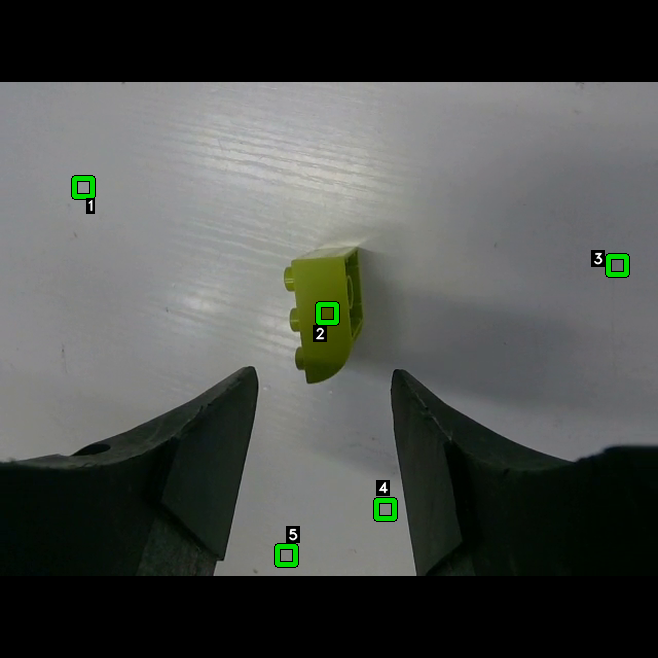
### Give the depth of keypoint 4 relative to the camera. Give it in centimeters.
approx. 19.8 cm

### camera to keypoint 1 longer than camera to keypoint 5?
no

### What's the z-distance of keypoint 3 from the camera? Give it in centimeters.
approx. 14.5 cm

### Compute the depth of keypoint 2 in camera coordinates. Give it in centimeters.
approx. 14.0 cm

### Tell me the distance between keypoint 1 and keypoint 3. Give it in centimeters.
approx. 22.0 cm

